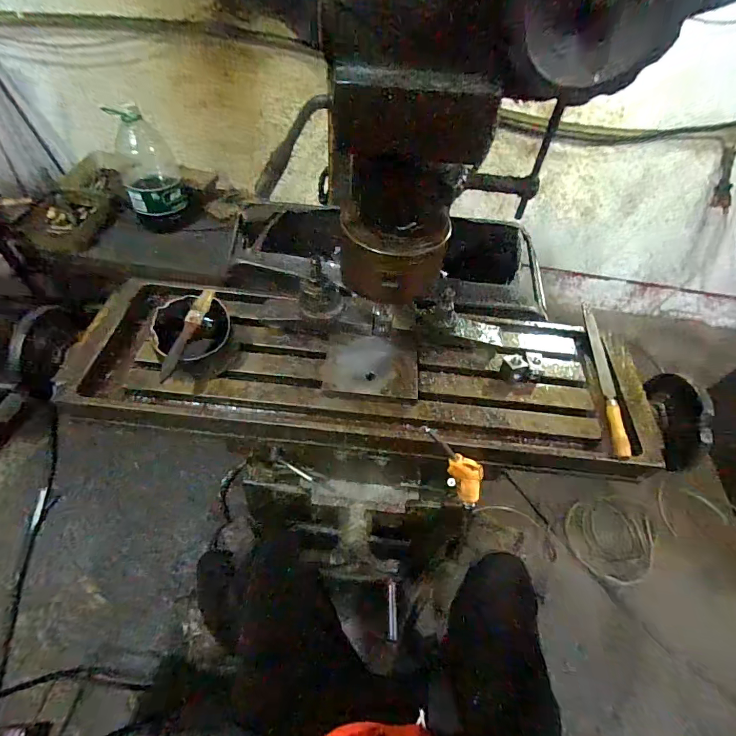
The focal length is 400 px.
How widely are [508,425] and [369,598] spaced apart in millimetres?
347

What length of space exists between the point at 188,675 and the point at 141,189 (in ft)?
4.37

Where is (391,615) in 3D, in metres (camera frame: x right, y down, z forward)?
(0.035, 0.372, 0.602)

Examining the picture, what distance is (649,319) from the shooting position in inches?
78.40

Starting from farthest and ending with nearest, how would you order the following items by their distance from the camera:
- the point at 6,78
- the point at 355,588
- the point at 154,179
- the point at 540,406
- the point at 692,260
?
the point at 692,260, the point at 6,78, the point at 154,179, the point at 355,588, the point at 540,406

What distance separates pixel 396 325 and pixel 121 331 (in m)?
0.41

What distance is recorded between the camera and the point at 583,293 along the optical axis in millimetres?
1911

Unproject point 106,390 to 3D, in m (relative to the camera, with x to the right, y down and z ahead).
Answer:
(-0.380, 0.033, 0.581)

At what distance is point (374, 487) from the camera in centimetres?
65.2

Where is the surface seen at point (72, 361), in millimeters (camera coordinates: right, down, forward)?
(-400, -9, 540)

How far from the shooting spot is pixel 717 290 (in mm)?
1854

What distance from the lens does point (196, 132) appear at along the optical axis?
62.29 inches

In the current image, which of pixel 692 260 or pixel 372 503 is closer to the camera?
pixel 372 503

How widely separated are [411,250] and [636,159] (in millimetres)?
1472

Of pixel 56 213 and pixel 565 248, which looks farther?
pixel 565 248

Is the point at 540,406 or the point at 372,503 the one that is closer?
the point at 540,406

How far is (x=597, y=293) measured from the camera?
6.252ft

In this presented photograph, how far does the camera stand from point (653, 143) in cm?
137.5

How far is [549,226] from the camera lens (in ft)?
5.42

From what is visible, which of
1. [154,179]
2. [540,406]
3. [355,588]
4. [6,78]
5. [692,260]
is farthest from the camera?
[692,260]

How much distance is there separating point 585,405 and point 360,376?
12.97 inches

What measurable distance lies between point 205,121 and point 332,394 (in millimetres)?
1539

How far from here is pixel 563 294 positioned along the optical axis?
1.94m
